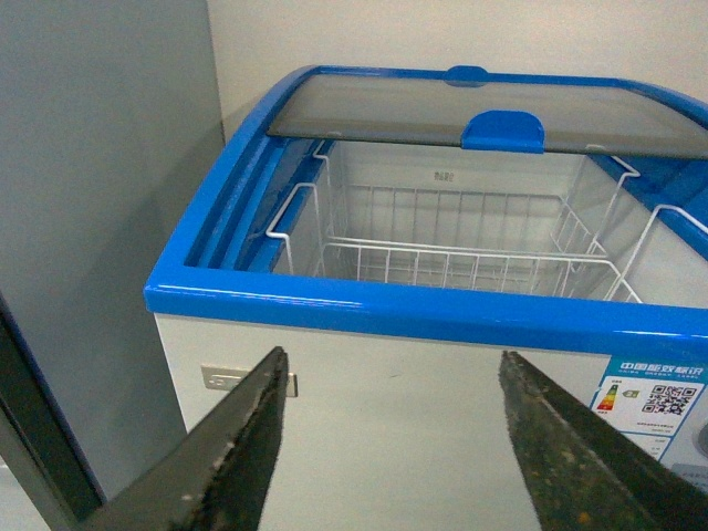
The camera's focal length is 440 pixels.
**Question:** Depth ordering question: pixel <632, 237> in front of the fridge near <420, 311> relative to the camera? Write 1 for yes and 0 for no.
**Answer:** 0

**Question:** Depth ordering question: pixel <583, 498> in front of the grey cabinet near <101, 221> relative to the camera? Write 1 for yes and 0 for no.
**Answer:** 1

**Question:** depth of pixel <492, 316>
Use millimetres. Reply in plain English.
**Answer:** In camera coordinates, pixel <492, 316> has a depth of 274 millimetres.

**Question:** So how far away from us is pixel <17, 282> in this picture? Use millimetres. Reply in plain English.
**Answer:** In this image, the depth of pixel <17, 282> is roughly 380 millimetres.

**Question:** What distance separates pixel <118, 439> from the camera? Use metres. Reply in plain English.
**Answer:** The distance from the camera to pixel <118, 439> is 0.534 metres.

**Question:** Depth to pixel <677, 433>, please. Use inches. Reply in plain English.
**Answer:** From where the picture was taken, pixel <677, 433> is about 12.3 inches away.

